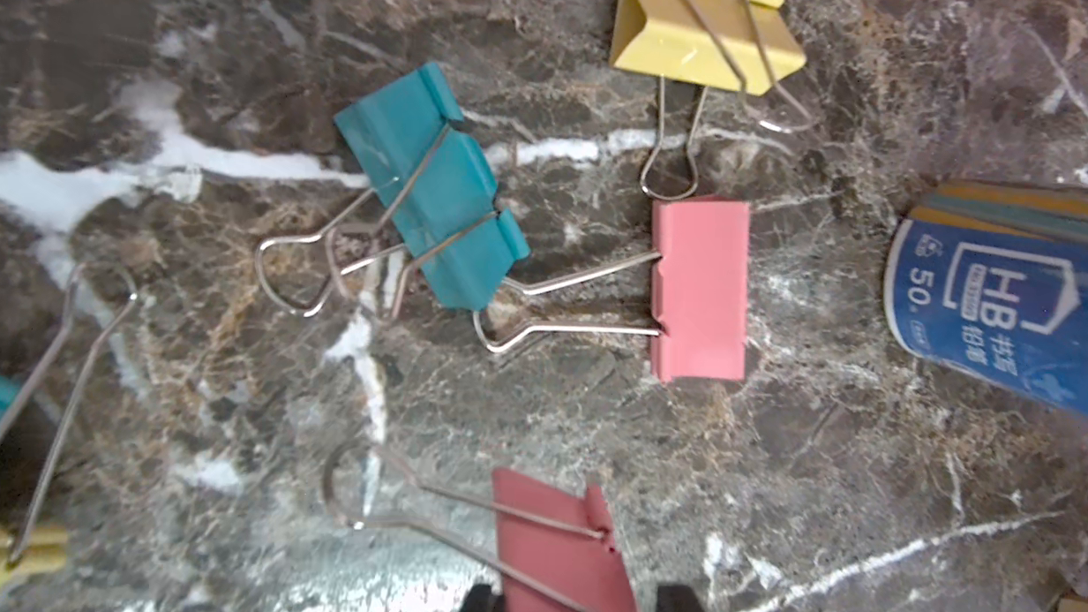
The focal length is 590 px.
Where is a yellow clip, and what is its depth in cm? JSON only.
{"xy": [663, 44], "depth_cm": 15.0}
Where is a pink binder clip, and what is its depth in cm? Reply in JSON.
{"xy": [698, 345], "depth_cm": 17.8}
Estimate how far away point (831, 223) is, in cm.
20.7
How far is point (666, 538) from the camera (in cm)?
20.6
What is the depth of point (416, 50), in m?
0.144
